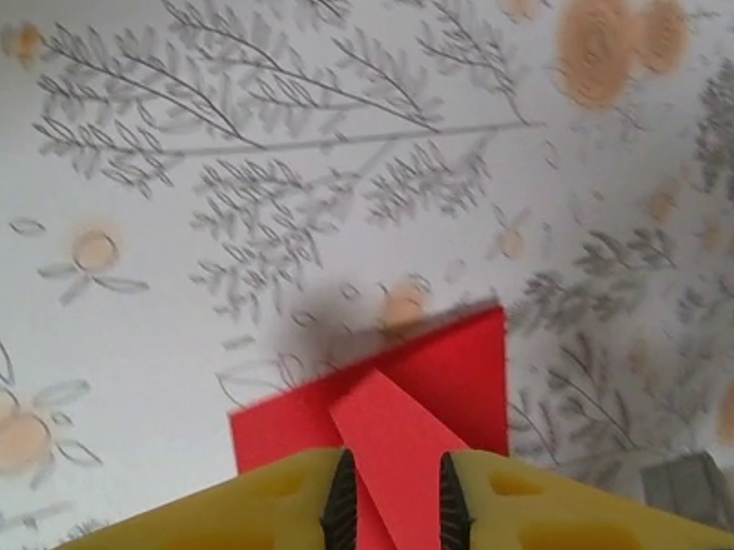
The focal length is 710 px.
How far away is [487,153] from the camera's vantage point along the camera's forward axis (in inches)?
8.60

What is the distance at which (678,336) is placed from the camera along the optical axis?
312 mm

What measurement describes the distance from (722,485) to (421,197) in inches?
4.95

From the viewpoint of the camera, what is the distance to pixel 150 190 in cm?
15.7

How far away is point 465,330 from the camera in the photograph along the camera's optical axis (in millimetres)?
223

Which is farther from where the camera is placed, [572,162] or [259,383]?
[572,162]

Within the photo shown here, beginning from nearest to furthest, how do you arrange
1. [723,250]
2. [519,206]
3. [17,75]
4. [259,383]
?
1. [17,75]
2. [259,383]
3. [519,206]
4. [723,250]

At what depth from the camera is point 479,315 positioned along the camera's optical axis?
22.9 centimetres

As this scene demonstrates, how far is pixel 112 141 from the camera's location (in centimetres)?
15.0

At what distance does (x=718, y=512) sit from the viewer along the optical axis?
8.15 inches

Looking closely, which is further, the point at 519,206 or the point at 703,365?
the point at 703,365

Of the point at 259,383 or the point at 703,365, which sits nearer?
the point at 259,383

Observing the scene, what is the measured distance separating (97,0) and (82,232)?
0.048 meters

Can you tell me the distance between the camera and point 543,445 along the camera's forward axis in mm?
265

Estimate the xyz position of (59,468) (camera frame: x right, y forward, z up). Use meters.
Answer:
(-0.067, 0.158, -0.042)

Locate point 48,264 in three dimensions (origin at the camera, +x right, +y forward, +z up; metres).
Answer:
(-0.066, 0.148, 0.002)

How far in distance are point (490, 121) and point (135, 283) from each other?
117 millimetres

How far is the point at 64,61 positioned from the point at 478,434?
165mm

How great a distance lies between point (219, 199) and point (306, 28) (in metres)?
0.048

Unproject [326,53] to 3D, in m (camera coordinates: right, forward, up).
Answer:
(-0.010, 0.177, 0.056)

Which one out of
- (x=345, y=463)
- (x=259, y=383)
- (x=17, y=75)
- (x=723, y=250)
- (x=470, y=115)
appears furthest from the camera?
(x=723, y=250)

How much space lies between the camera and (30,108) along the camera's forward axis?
5.48 inches

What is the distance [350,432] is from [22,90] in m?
0.114
